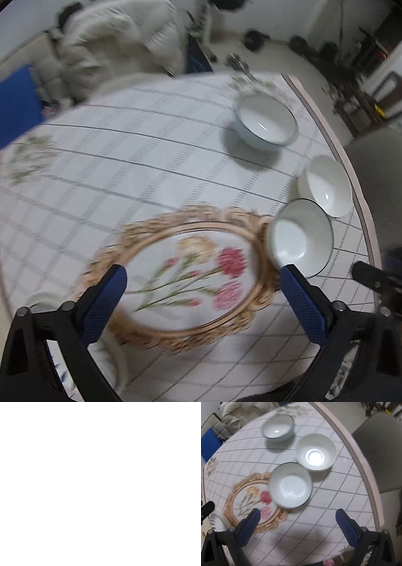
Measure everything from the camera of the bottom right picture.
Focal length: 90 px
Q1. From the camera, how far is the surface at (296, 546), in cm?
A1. About 22.3 cm

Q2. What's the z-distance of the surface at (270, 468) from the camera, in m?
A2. About 0.257 m

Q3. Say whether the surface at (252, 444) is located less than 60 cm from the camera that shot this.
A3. Yes

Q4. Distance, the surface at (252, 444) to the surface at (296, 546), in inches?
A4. About 14.6 in

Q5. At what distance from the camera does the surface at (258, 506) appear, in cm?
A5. About 24.6 cm

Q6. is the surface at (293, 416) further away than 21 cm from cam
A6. Yes

